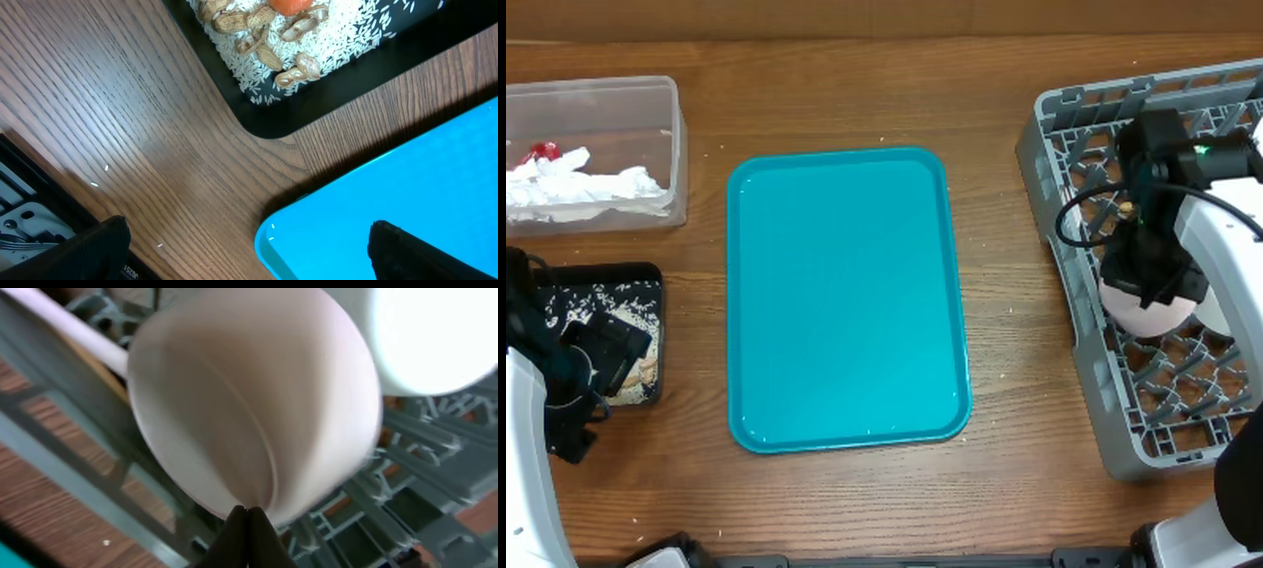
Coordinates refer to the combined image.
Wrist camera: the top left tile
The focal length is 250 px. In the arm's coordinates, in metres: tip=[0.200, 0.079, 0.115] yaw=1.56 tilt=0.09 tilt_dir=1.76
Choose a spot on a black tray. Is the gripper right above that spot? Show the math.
Black tray: at (257, 124)
Spot straight below the gripper: (235, 118)
Gap right in the image ≈ 0.014 m
Gap up in the image ≈ 0.004 m
Image right, in the arm's axes = (cos(yaw), sin(yaw)) = (cos(1.56), sin(1.56)) = (0.011, 1.000)
Image up, in the arm's axes = (-sin(yaw), cos(yaw)) = (-1.000, 0.011)
Move = gap right * image right + gap up * image up = 0.014 * (0.011, 1.000) + 0.004 * (-1.000, 0.011) = (-0.004, 0.014) m
Goal = tip + move = (0.200, 0.079) + (-0.004, 0.014) = (0.196, 0.093) m
Length of the move = sqrt((-0.004)^2 + 0.014^2) = 0.015 m
Lined up (within 0.02 m)? 0.015 < 0.02, so yes
